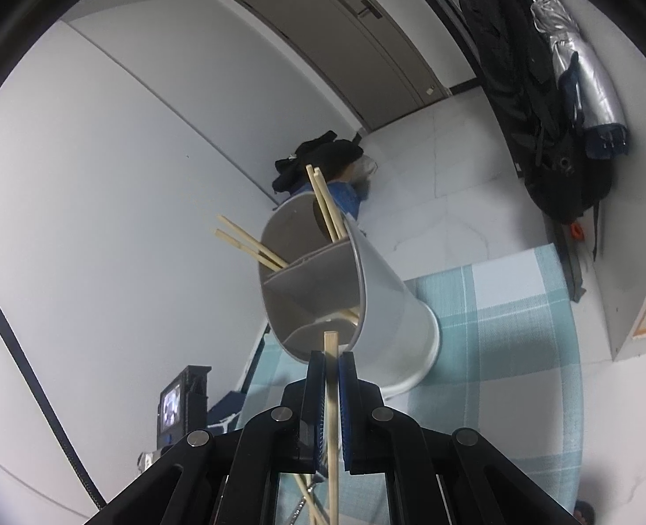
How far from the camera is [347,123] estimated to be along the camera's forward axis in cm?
231.8

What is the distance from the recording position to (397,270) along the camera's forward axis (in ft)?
3.26

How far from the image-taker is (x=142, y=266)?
894 millimetres

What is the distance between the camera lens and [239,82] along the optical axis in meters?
1.47

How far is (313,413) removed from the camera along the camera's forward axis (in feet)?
0.25

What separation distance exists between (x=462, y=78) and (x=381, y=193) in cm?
143.1

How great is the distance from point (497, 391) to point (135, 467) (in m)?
1.16

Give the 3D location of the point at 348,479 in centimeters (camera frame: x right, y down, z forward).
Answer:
(2.4, 21.5, 20.8)

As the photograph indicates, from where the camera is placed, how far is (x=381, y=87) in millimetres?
2004

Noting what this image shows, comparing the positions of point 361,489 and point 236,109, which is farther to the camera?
point 236,109

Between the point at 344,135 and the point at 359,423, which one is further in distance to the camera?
the point at 344,135

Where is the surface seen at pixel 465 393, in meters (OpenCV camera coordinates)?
(0.126, 0.113, 0.196)

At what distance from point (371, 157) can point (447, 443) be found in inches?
82.15

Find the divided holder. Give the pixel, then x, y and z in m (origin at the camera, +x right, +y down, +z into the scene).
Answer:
(382, 301), at (0.043, 0.028, 0.190)

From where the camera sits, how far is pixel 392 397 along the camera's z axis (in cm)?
24.4

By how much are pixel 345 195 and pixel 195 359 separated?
3.538 feet

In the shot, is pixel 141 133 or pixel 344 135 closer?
pixel 141 133

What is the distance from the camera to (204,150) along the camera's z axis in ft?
3.93

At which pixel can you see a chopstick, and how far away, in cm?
[332,420], 10.8 cm
